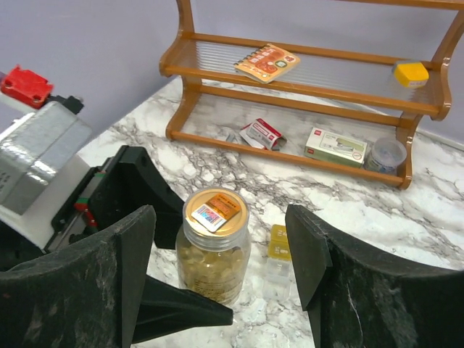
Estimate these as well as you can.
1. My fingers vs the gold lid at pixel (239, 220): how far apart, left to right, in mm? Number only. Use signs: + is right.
10
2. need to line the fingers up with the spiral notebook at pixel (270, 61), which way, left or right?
right
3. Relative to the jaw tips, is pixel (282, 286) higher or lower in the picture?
lower
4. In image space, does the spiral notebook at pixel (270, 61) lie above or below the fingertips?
above
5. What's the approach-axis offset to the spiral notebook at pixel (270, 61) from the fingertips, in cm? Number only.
40
